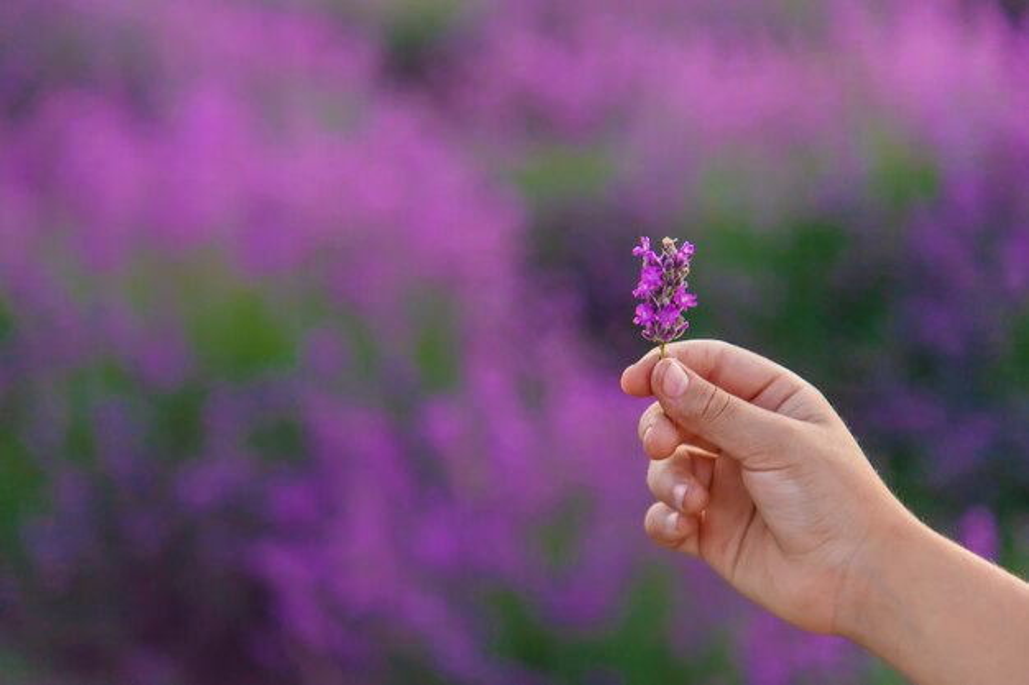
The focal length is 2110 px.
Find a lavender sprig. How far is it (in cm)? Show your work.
Location: (663, 291)
Opposite edges: (661, 355), (664, 239)
Apparent span = sqrt((664 - 661)^2 + (355 - 239)^2) = 116 px
Actual span ≈ 4.0 cm
Depth = focal length * actual span / apparent span = 2110 * 4.0 / 116 = 72.8 cm
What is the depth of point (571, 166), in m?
1.072
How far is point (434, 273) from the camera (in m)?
1.024
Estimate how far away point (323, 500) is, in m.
0.978
